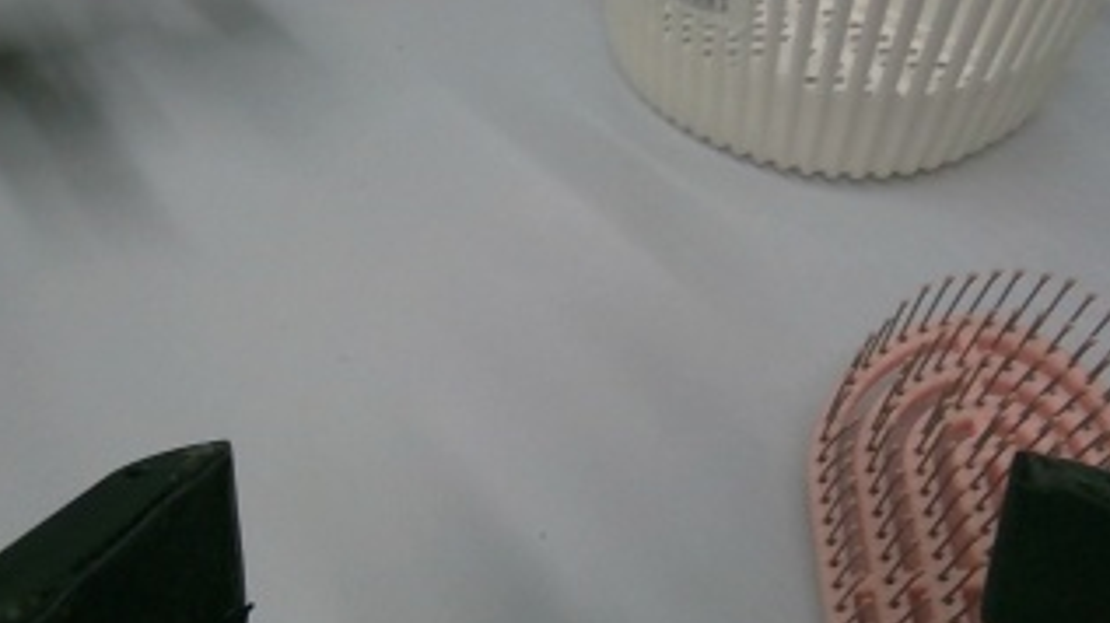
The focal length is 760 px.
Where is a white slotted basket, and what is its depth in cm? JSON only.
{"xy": [859, 85], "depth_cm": 19.8}
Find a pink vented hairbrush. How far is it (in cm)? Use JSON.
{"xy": [1003, 369], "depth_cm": 16.8}
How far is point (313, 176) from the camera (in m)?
0.262
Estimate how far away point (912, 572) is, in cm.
15.2
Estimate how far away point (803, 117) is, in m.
0.212
